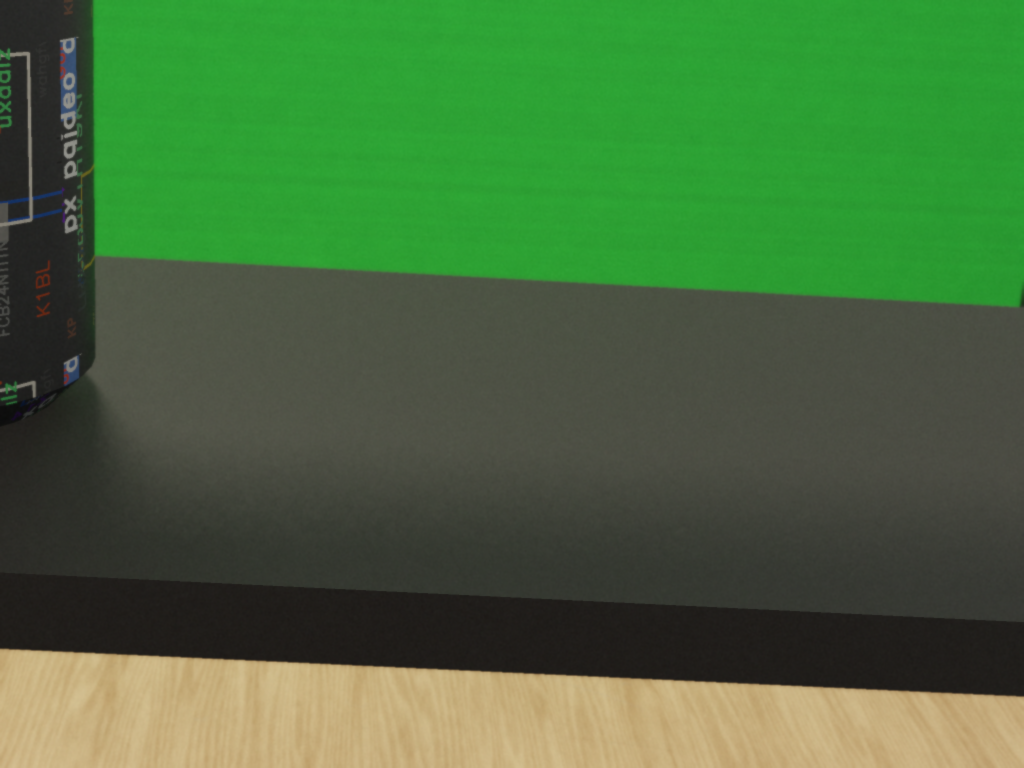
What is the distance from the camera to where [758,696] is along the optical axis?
0.828 meters

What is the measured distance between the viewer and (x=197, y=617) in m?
0.239

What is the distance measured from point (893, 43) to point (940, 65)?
0.030m

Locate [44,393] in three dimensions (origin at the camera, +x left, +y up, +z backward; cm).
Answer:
(7.7, -0.2, -29.1)

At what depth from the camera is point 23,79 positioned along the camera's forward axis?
10.75 inches

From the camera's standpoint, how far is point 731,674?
9.59 inches

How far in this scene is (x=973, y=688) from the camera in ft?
0.804

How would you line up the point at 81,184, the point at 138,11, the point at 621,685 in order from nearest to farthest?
the point at 81,184, the point at 621,685, the point at 138,11

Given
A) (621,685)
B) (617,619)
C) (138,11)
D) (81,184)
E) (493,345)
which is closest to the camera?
(617,619)

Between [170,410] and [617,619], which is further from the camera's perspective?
[170,410]

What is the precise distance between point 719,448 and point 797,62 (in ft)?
2.308

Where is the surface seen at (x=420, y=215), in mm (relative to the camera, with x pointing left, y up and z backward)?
(50, 93, -979)

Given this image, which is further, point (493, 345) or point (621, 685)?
point (621, 685)

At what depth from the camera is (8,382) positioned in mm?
284

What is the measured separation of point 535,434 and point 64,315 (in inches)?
3.21

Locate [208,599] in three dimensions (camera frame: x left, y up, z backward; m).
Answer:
(0.041, -0.029, -0.239)

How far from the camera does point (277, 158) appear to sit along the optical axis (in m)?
0.962

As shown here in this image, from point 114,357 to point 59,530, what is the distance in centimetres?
8.7

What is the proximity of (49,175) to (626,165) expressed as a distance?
71.7 cm

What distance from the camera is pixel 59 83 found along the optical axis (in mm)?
281

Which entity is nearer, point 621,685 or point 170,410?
point 170,410

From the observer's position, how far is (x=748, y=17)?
96.2 centimetres
